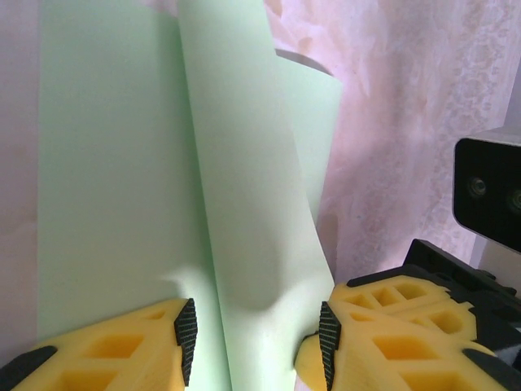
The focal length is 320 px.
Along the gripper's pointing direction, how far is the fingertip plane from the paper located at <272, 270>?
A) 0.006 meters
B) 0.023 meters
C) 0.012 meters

B) 0.023 meters

